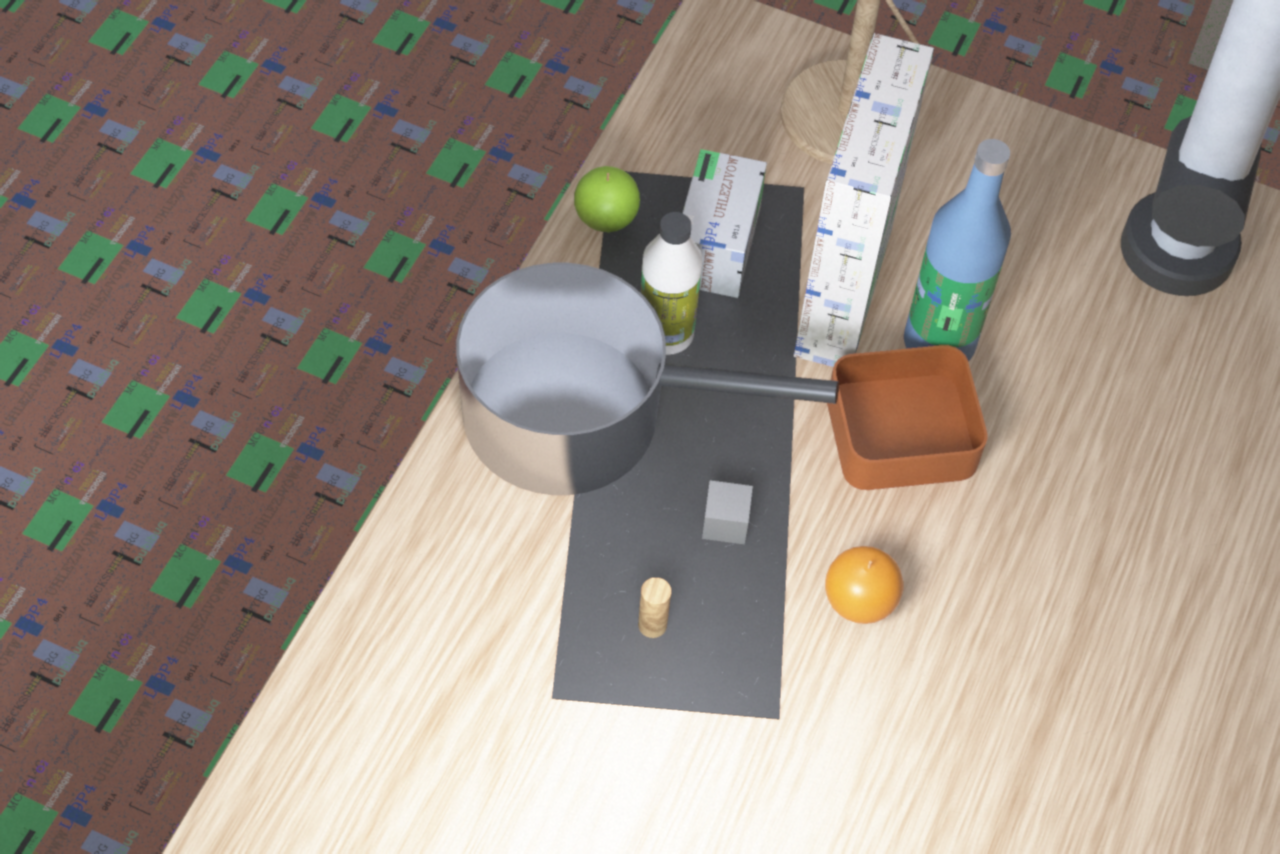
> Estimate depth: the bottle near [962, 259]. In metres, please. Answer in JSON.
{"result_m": 2.03}
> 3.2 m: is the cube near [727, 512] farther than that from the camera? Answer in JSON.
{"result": false}
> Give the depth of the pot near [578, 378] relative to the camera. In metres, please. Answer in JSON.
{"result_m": 2.15}
